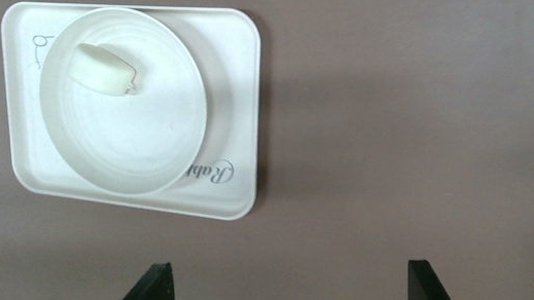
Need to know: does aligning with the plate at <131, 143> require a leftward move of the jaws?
yes
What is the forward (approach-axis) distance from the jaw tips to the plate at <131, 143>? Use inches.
10.9 in
